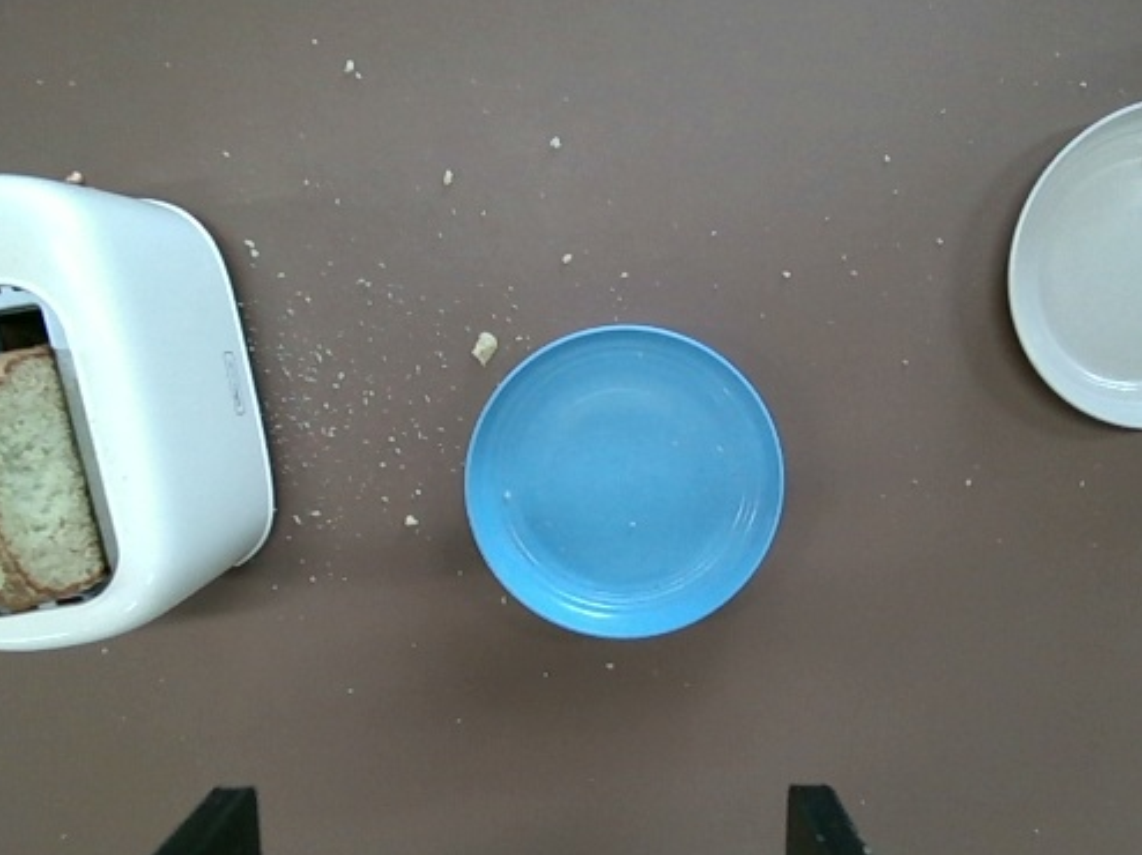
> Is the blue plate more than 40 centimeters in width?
nope
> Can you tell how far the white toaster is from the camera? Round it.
Estimated at 41 centimeters.
